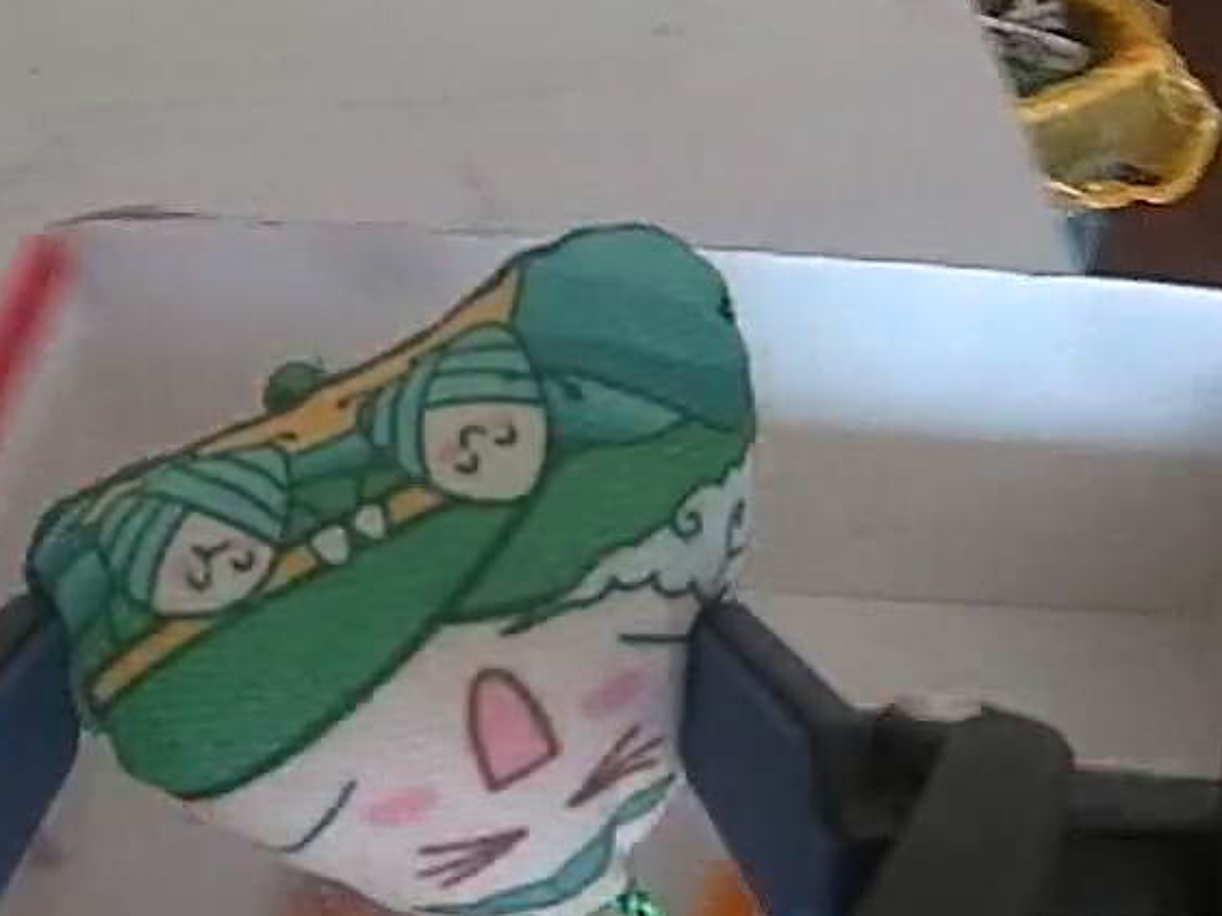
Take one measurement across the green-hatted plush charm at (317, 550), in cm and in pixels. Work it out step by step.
Actual span ≈ 5.7 cm
Endpoints: (57, 504), (696, 618)
Span in pixels = √((696 - 57)² + (618 - 504)²) = 649 px
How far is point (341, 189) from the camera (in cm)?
50.8
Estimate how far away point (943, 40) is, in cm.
52.9
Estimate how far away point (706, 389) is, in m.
0.137
